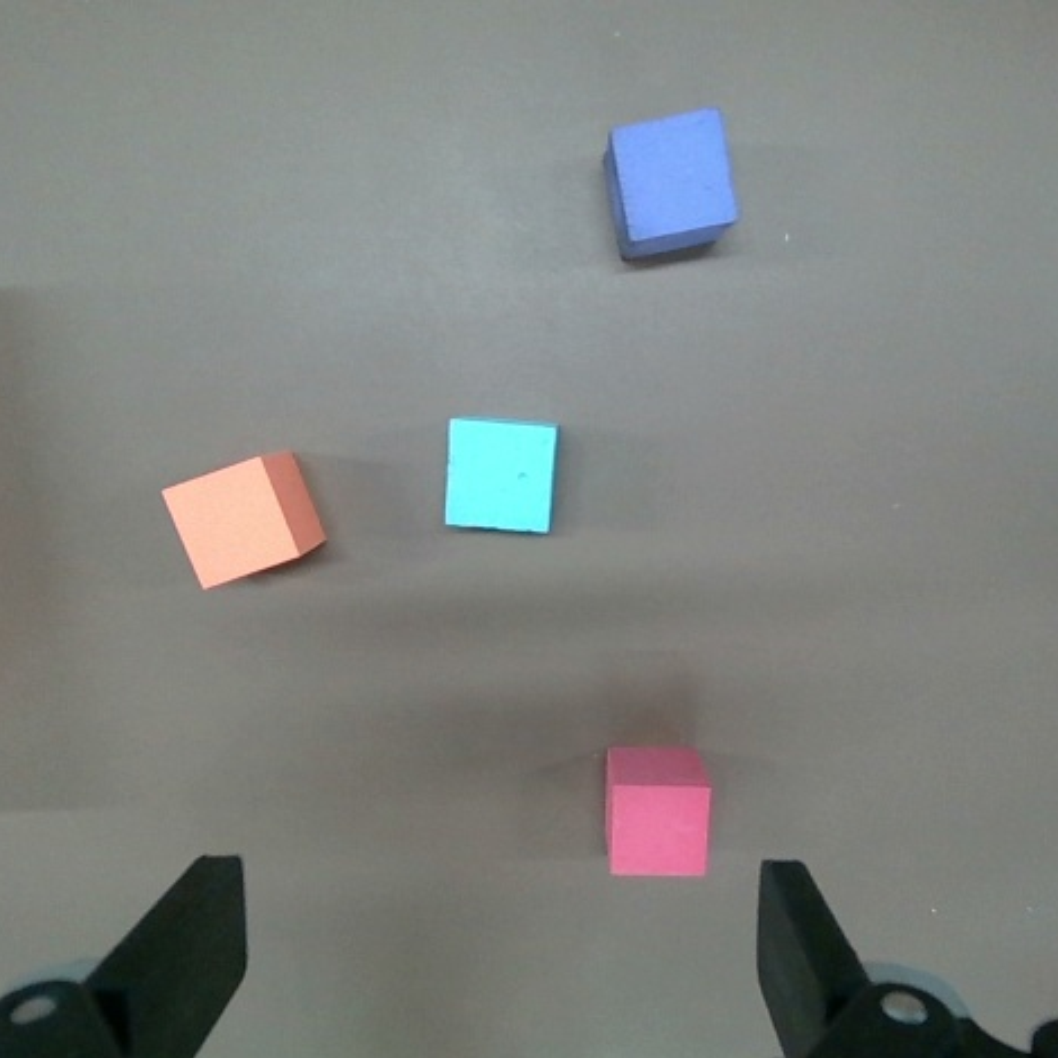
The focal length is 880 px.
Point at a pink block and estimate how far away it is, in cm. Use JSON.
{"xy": [656, 798], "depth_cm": 51.8}
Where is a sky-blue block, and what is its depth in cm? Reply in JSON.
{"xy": [667, 167], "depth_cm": 45.6}
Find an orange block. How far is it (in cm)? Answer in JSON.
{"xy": [246, 518], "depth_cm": 48.2}
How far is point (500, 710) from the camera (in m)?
0.571
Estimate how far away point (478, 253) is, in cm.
51.9
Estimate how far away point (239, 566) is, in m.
0.487
